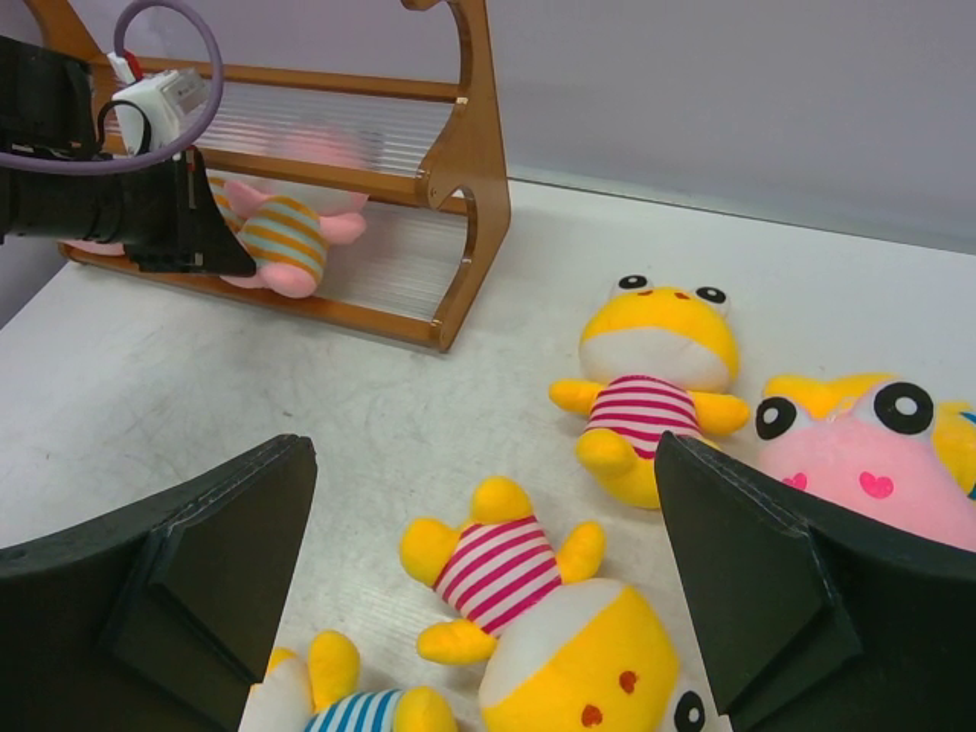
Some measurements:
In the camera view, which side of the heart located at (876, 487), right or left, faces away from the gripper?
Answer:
Right
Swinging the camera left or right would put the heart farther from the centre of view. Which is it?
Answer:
Left
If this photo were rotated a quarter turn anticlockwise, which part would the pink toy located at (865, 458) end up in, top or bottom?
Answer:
Top
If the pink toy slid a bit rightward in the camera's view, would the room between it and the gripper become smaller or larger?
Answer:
Larger
